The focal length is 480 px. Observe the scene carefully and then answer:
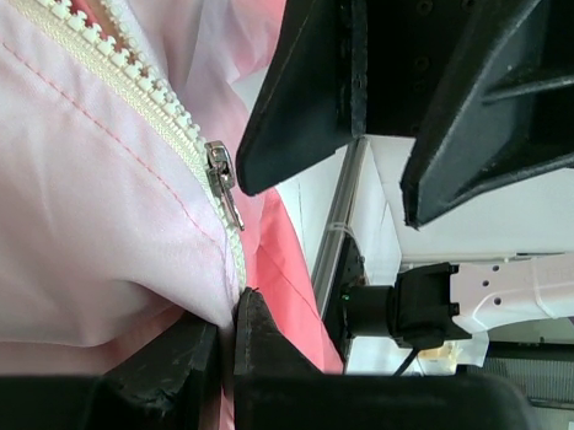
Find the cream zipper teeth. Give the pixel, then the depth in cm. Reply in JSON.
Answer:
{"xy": [106, 57], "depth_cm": 10.2}

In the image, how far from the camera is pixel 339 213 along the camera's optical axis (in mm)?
651

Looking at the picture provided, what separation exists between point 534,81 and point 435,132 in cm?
4.4

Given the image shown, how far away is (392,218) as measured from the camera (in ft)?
2.905

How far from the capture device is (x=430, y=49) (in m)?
0.173

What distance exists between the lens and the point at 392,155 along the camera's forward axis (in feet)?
2.600

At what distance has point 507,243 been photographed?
846 millimetres

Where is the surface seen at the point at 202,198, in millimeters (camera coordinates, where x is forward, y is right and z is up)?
(113, -20, 4)

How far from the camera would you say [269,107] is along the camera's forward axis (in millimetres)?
136

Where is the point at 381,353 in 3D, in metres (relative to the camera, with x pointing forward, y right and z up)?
(0.804, 0.157, -0.231)

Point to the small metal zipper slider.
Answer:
[221, 178]

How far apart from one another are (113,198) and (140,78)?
27mm

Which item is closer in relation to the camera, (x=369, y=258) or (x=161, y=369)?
(x=161, y=369)

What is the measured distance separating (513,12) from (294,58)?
55mm

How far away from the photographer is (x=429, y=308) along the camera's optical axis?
0.522 meters

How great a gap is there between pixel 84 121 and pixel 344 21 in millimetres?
98

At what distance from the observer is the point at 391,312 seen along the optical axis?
55.7cm

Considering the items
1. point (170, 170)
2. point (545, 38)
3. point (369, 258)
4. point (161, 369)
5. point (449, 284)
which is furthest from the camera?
point (369, 258)

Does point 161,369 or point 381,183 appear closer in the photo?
point 161,369
